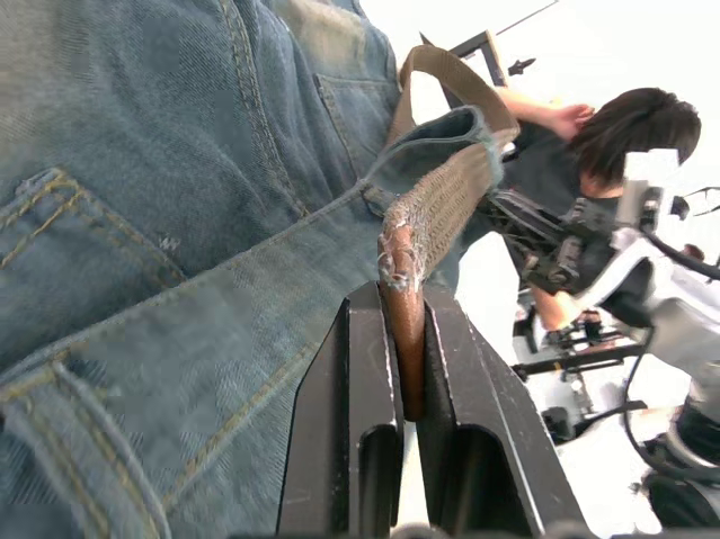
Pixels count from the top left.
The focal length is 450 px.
The camera's distance to the surface at 117,205 comes out to five inches.
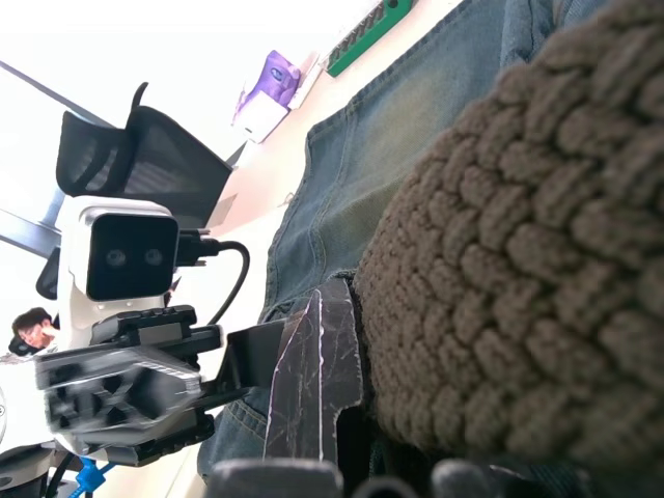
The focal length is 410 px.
The camera's distance to the surface at 84,177 comes out to forty-three inches.
